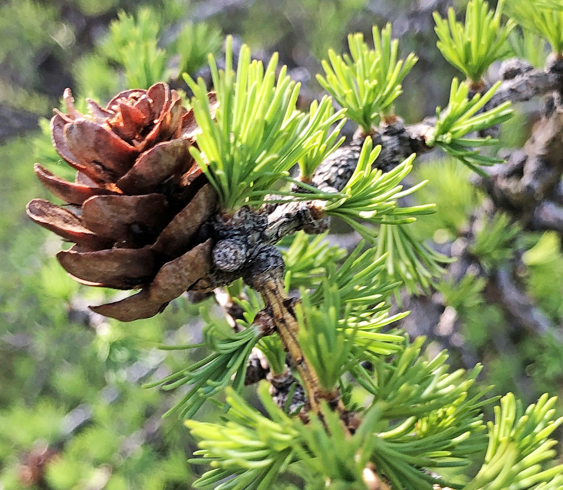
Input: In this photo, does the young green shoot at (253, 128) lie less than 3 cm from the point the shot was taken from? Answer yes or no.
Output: no
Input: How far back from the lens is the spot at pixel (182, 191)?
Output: about 6.9 cm
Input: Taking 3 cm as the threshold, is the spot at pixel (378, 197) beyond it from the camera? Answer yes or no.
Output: yes
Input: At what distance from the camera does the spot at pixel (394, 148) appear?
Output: about 8.7 cm
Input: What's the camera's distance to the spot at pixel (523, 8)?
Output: about 8.9 cm
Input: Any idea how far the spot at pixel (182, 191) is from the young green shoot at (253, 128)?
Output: about 1.3 cm
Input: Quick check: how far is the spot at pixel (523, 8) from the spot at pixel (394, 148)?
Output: about 3.2 cm
